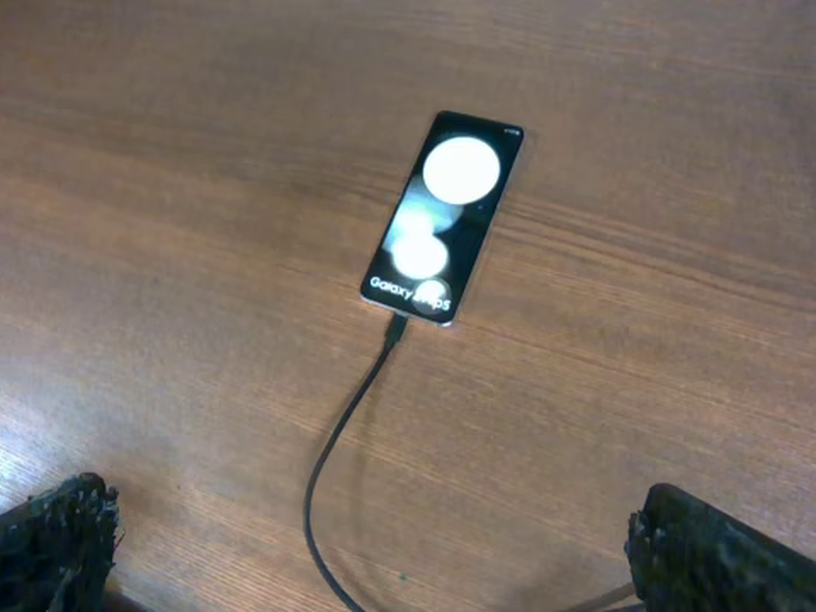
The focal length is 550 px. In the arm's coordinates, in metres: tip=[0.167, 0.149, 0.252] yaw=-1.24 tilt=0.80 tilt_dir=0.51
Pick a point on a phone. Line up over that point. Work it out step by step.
Phone: at (420, 271)
Going straight down, the gripper lands at: (458, 509)
Offset right in the picture ≈ -0.020 m
Offset up in the picture ≈ 0.161 m
Picture right, in the arm's axes = (cos(yaw), sin(yaw)) = (cos(-1.24), sin(-1.24)) = (0.325, -0.946)
Picture up, in the arm's axes = (-sin(yaw), cos(yaw)) = (0.946, 0.325)
Move = offset right × picture right + offset up × picture up = -0.020 × (0.325, -0.946) + 0.161 × (0.946, 0.325) = (0.146, 0.071) m
New position = tip + move = (0.167, 0.149) + (0.146, 0.071) = (0.313, 0.220) m
Distance to move = √(0.146² + 0.071²) = 0.162 m
Lined up to begin with (within 0.02 m)? 0.162 ≥ 0.02, so no
